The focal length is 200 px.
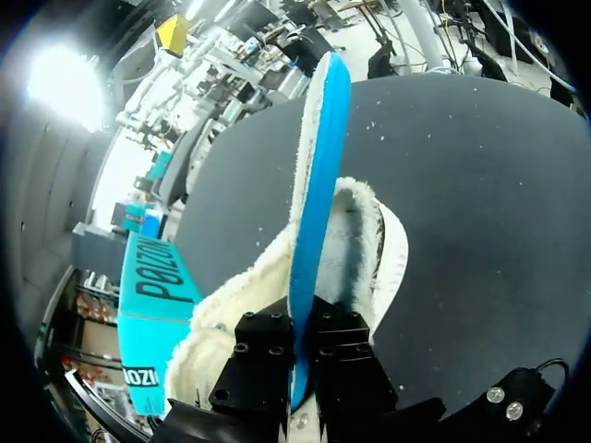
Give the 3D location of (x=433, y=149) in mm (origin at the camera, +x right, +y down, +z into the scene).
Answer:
(116, -67, 132)

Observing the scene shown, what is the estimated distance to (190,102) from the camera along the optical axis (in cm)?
273.8

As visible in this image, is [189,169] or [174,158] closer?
[189,169]

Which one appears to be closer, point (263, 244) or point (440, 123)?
point (440, 123)

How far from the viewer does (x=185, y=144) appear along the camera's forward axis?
1.272m

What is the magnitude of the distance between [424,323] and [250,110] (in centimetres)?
245.2

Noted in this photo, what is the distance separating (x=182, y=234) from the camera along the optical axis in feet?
1.589

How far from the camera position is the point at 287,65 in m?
1.521

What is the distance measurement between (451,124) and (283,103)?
0.318 metres

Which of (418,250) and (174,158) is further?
(174,158)

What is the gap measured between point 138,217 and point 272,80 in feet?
5.864

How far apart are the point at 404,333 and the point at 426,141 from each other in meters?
0.161

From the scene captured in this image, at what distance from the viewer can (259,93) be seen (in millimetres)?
1847

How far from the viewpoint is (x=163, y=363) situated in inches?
7.32

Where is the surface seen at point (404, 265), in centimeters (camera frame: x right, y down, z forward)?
(7.5, 2.8, 12.7)

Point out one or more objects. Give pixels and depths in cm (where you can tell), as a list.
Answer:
- insole [319, 175]: 6.5 cm
- shoe [373, 249]

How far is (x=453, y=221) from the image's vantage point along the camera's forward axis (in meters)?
0.111

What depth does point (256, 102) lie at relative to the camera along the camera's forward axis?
186.7 centimetres
